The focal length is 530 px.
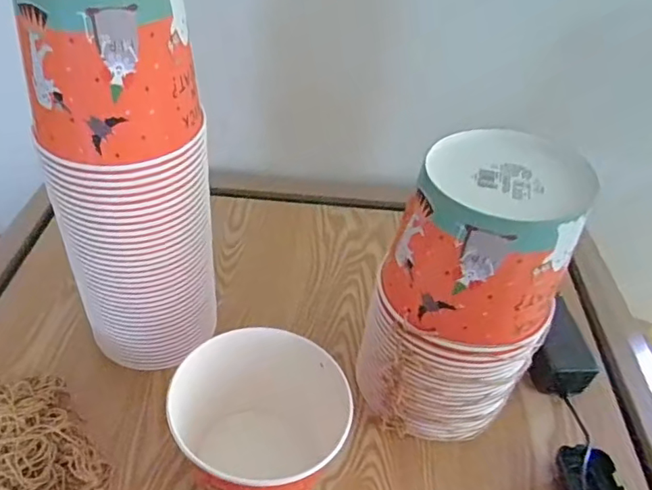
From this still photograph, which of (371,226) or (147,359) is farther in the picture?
(371,226)

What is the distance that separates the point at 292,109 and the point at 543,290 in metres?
0.498

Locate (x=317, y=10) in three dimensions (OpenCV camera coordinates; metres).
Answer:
(-0.020, -0.322, 0.790)

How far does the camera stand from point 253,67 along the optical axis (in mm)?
838

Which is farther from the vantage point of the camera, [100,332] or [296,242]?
[296,242]

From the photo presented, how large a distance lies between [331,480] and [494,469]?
0.562 feet

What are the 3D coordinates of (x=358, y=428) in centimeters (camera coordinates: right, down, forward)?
(3.3, 20.4, 58.7)

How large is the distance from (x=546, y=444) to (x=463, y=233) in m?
0.298

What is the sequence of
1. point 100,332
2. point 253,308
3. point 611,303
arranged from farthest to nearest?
point 611,303, point 253,308, point 100,332

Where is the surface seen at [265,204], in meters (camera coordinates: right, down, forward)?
(-0.105, -0.065, 0.876)

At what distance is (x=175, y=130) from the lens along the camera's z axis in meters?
0.457

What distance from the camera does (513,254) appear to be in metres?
0.436

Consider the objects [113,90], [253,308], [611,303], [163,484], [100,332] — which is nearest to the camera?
[113,90]

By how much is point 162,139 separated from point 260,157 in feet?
1.413

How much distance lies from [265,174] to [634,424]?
589 millimetres

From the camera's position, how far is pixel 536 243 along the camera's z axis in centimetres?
43.2

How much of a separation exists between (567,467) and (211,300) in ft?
1.387

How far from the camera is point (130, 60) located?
39.9cm

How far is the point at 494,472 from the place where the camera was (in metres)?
0.570

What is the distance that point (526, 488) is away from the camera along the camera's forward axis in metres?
0.557

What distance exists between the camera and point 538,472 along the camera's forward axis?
1.863 ft

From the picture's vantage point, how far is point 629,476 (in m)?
0.569

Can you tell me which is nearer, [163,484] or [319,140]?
[163,484]
